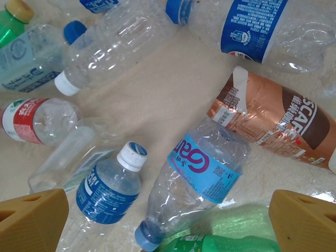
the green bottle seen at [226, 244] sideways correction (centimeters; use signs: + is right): +5.7
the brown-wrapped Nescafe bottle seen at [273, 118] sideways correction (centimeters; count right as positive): +8.4
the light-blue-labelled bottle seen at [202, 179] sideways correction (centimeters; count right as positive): +3.2
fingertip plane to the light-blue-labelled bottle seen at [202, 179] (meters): 0.082
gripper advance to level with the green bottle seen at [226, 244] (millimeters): 59
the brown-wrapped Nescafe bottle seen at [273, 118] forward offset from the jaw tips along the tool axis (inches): 3.2
